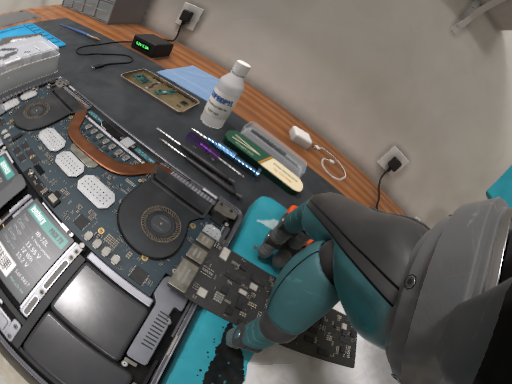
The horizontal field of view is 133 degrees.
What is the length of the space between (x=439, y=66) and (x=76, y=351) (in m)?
0.869

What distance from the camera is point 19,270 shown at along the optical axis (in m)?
0.083

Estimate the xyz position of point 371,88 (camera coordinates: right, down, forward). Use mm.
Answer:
(335, -300, 529)

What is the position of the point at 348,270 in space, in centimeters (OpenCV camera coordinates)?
(3.0, 2.6, 6.4)

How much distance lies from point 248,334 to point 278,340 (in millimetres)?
23

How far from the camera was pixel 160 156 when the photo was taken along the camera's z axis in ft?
0.760

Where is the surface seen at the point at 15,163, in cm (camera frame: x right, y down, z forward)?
(-23.5, -2.8, 12.0)

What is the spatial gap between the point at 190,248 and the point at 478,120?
0.876 m

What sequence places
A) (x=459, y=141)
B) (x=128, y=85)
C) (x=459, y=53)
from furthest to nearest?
(x=459, y=141) > (x=459, y=53) > (x=128, y=85)

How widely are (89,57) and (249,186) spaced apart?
16.48 inches

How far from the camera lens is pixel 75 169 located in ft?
0.518

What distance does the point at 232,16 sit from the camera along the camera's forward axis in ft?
1.688

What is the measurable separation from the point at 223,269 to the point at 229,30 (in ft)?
2.199

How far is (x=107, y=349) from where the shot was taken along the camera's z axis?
9.4 cm

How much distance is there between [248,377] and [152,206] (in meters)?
0.167

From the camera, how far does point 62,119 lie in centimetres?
17.8

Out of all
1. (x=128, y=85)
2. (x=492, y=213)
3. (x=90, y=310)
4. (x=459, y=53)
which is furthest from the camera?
(x=459, y=53)

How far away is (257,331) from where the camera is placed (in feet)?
0.329

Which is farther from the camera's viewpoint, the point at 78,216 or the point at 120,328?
the point at 78,216

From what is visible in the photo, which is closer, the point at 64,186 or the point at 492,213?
the point at 492,213

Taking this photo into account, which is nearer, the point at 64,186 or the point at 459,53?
the point at 64,186

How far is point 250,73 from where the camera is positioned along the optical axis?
0.610m

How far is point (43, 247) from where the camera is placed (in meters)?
0.105
